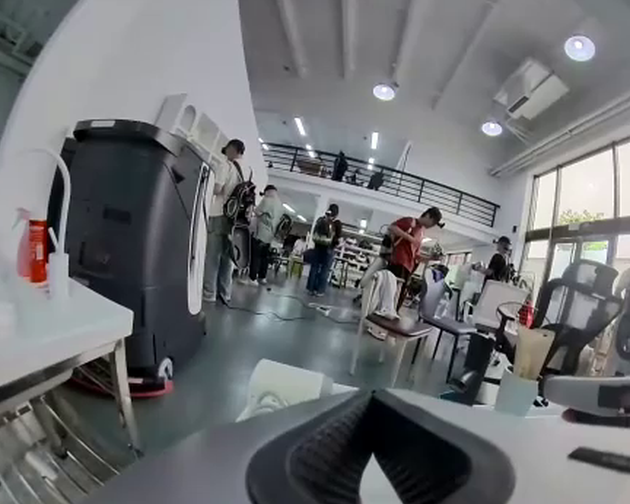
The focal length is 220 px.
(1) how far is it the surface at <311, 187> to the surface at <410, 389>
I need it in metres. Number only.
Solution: 5.918
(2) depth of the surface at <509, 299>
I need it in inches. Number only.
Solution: 60.8
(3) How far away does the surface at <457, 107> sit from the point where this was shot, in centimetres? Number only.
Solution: 518.6
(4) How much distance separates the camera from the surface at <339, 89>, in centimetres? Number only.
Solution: 590.6
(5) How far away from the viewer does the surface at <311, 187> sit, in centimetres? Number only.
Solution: 633.4
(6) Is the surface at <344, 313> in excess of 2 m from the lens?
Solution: yep
